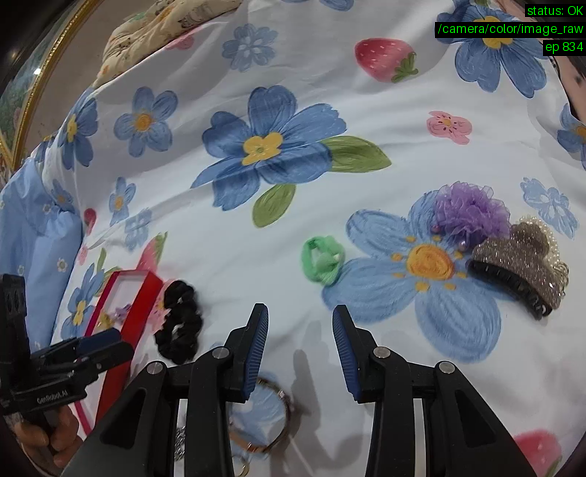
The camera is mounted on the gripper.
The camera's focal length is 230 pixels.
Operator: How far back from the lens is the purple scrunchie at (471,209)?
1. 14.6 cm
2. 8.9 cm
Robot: 1. 14.6 cm
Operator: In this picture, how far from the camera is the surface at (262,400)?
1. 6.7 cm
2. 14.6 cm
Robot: 2. 14.6 cm
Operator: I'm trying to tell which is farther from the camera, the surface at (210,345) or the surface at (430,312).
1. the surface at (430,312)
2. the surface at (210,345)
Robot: 2. the surface at (210,345)
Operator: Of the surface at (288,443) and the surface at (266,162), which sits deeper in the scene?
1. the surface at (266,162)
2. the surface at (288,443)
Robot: 1. the surface at (266,162)
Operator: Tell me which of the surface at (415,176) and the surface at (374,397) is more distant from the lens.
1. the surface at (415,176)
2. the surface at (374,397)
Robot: 1. the surface at (415,176)
